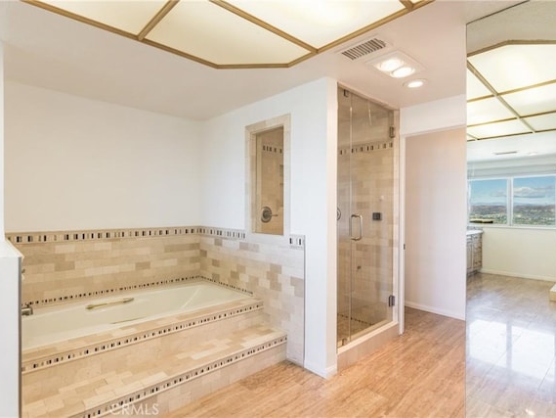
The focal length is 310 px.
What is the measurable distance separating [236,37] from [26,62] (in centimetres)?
160

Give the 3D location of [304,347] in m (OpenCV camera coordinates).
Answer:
(0.23, 1.19, 2.69)

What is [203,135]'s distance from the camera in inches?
154

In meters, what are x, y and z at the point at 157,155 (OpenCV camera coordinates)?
(-1.40, -0.63, 3.59)

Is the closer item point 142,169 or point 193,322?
point 193,322

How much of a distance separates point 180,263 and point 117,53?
2.39 m

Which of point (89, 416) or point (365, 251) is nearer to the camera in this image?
point (89, 416)

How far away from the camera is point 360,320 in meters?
3.13

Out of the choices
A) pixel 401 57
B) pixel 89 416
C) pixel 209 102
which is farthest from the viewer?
pixel 209 102

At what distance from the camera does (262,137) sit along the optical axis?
3257mm

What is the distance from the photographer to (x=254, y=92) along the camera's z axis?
2.89 metres

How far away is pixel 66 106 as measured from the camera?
2948 millimetres

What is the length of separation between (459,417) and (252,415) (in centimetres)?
135

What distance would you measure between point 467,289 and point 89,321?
10.3ft

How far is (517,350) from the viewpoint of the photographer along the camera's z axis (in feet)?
6.10

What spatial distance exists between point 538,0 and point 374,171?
1923 mm

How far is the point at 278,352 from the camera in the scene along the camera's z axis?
109 inches

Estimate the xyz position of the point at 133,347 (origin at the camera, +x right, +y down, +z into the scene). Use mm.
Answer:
(-1072, 1020, 2276)

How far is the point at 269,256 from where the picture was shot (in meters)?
3.03

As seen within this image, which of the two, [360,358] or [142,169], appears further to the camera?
[142,169]

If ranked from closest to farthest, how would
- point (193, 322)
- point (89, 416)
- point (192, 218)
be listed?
1. point (89, 416)
2. point (193, 322)
3. point (192, 218)

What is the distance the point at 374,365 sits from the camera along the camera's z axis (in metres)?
2.73

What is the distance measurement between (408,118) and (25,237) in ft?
12.7
